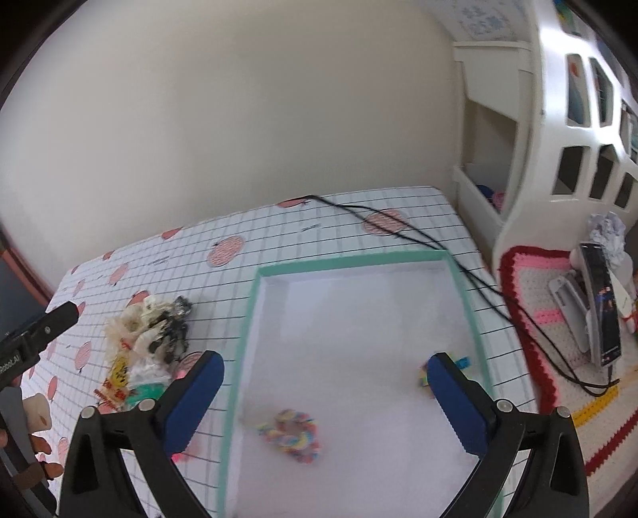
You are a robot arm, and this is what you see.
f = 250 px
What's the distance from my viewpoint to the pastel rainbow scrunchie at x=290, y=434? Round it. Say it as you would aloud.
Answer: seventeen centimetres
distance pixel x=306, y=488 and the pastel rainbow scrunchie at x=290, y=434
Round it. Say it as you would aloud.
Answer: six centimetres
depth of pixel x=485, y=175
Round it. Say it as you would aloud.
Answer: forty-three centimetres
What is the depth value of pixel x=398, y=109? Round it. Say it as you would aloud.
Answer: thirty-six centimetres
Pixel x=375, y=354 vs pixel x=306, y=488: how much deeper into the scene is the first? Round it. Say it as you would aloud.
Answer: seven centimetres
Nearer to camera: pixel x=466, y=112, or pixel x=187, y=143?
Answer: pixel x=466, y=112
